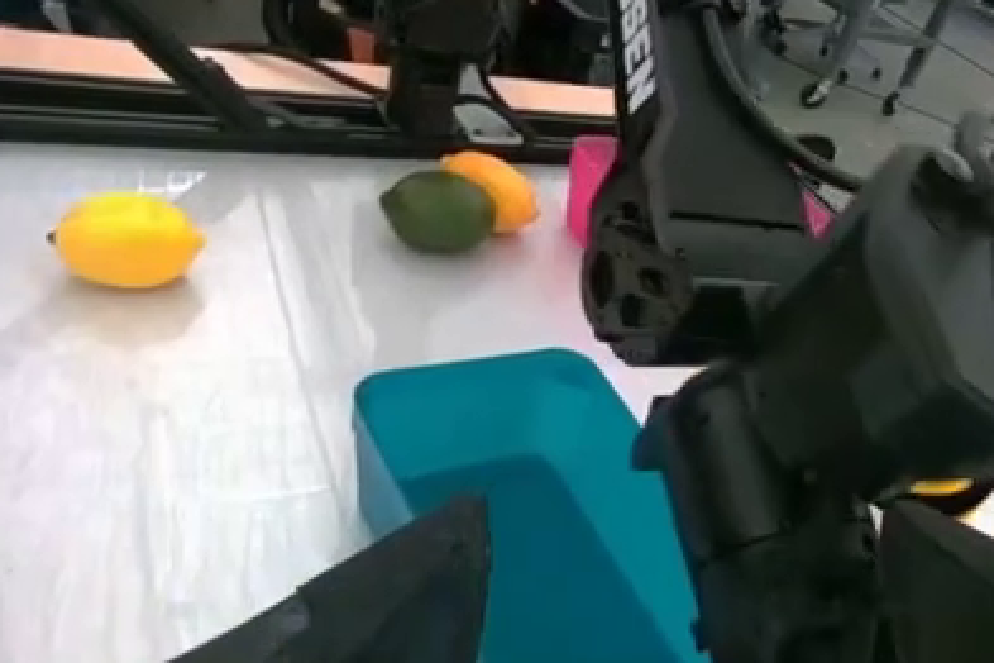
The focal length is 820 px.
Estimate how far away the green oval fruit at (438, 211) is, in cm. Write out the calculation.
True size ≈ 7.4 cm
Edge pixels: (385, 211), (494, 211)
Size in the image = 494 - 385 = 109 px
Depth = focal length · true size / size in the image = 820 · 7.4 / 109 = 55.7 cm
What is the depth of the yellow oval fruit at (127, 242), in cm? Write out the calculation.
True size ≈ 5.1 cm
Edge pixels: (127, 193), (127, 287)
Size in the image = 287 - 193 = 94 px
Depth = focal length · true size / size in the image = 820 · 5.1 / 94 = 44.5 cm
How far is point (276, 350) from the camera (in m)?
0.47
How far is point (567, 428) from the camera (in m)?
0.44
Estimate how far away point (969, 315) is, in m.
0.17
